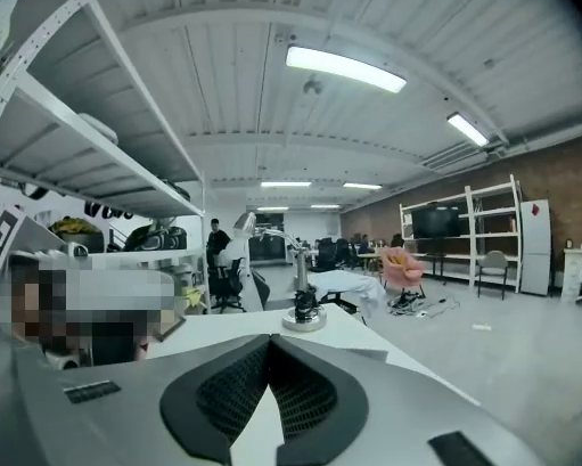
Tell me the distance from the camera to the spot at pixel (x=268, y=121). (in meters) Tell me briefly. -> About 2.37m.
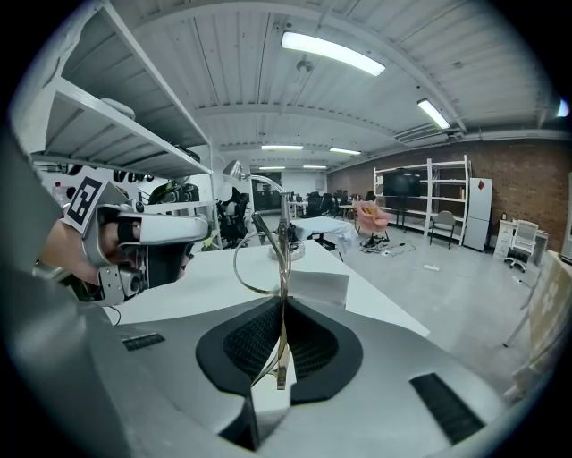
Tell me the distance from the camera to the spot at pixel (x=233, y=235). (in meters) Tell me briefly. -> About 2.58m.
